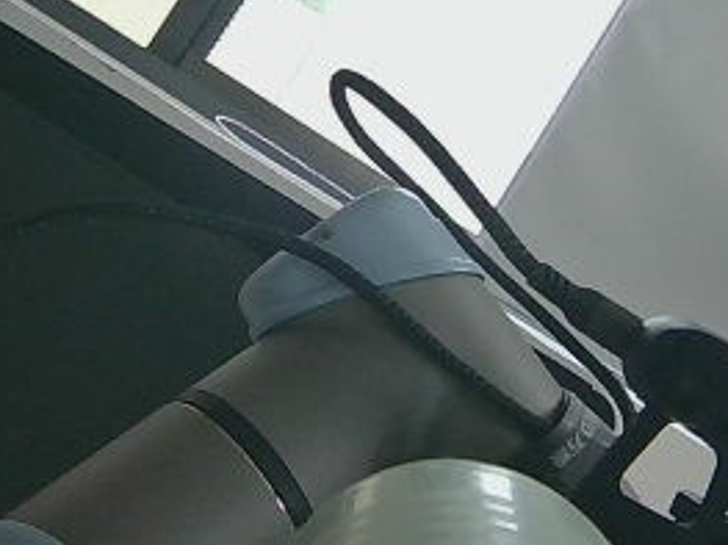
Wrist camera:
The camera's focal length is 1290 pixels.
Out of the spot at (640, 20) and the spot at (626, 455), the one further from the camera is the spot at (640, 20).
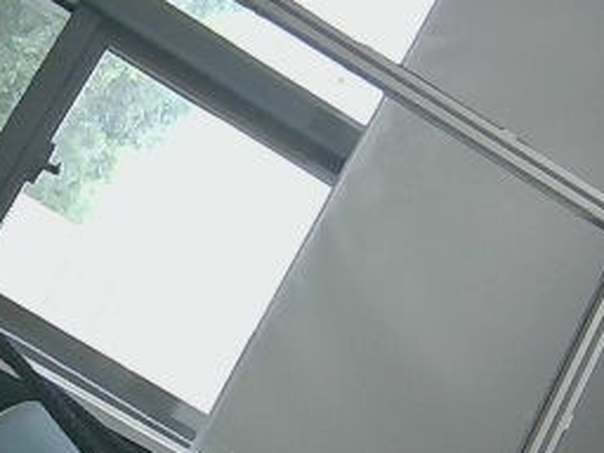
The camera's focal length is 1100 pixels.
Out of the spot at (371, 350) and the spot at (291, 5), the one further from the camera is the spot at (371, 350).
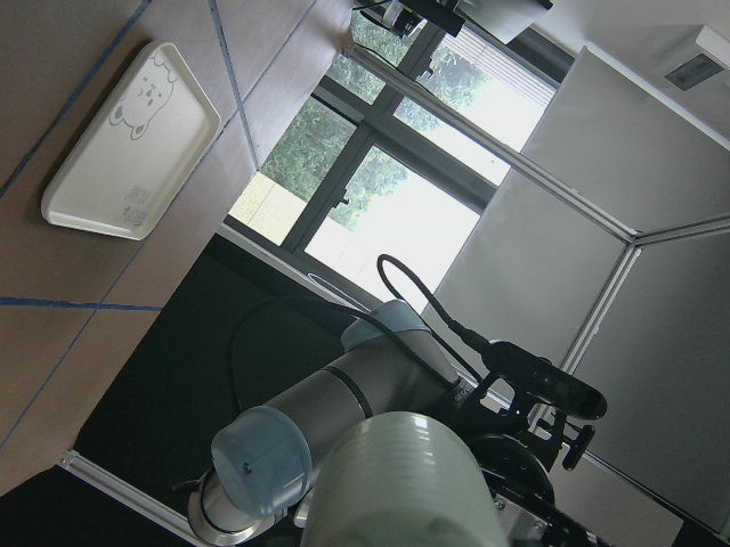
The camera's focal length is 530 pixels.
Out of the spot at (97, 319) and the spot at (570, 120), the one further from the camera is the spot at (570, 120).
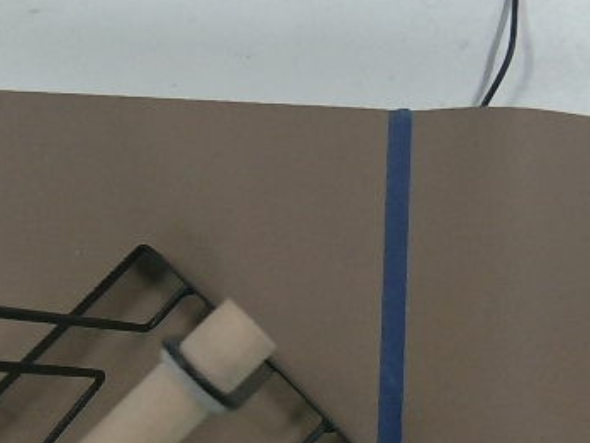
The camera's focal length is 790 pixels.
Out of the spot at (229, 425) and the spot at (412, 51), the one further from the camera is the spot at (412, 51).
